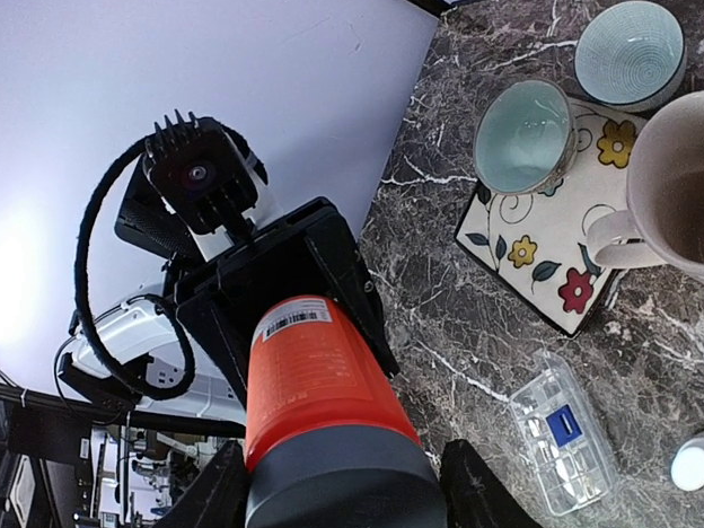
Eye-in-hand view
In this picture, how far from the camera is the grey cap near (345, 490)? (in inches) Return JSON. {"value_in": 2.9}
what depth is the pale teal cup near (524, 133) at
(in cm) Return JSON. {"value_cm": 34.9}
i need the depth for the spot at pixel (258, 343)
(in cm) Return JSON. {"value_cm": 14.4}
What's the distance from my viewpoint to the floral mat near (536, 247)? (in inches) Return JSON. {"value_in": 14.1}
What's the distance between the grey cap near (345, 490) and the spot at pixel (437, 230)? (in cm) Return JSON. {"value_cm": 47.1}
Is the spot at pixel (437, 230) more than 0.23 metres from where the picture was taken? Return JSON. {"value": true}
